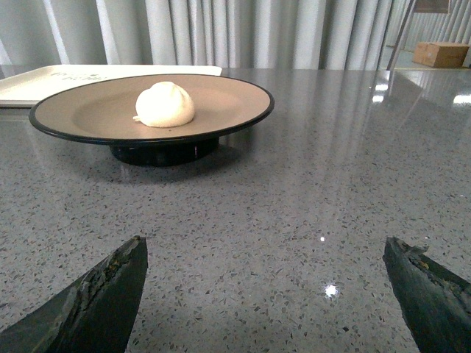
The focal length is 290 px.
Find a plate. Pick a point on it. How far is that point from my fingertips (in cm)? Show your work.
Where the fingertips would meet: at (258, 245), depth ~ 10.0 cm
Plate: at (93, 113), depth ~ 29.5 cm
Ahead = object depth - fingertip depth = 29.5 - 10.0 = 19.5 cm
Right of the fingertips ~ -15.2 cm
Down from the fingertips ~ -9.0 cm
Distance = sqrt(ahead**2 + right**2 + down**2) = sqrt(19.5**2 + (-15.2)**2 + (-9.0)**2) = 26.3 cm
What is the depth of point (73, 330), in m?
0.06
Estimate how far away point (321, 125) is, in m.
0.36
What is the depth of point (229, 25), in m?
0.65
